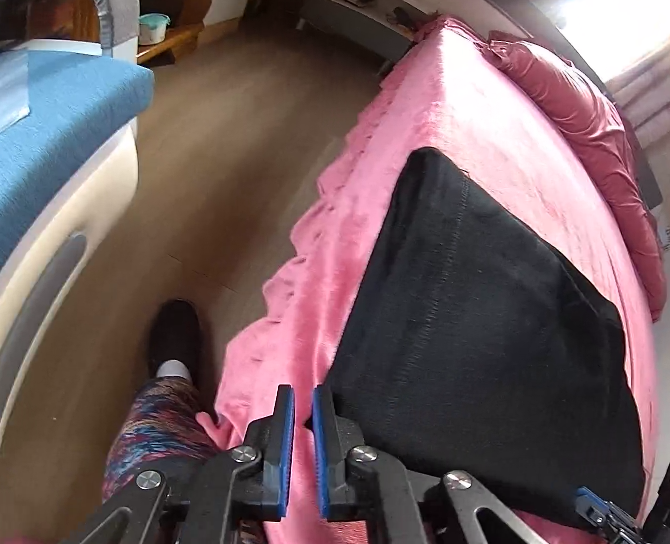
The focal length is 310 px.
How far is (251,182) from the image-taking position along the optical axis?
0.71m

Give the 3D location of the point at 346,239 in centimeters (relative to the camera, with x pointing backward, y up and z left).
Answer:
(-25.0, 2.7, -0.9)

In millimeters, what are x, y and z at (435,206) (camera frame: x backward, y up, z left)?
(-176, 40, -60)

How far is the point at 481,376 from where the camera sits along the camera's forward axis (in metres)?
0.14

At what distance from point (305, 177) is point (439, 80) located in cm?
47.0

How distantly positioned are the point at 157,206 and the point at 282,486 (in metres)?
0.67

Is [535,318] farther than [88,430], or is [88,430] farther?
[88,430]

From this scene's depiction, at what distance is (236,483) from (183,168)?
74.3cm

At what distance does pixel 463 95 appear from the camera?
0.37 metres

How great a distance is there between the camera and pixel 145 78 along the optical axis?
0.30 m

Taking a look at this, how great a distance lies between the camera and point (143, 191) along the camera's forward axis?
1.918 feet

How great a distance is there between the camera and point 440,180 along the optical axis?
186 mm

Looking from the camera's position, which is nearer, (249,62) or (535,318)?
(535,318)

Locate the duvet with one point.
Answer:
(586, 112)

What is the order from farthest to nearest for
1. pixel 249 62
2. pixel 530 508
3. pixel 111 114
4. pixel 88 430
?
pixel 249 62 → pixel 88 430 → pixel 111 114 → pixel 530 508

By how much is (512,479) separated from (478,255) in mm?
131

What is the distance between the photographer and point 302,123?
2.897 feet

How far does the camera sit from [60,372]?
378 mm
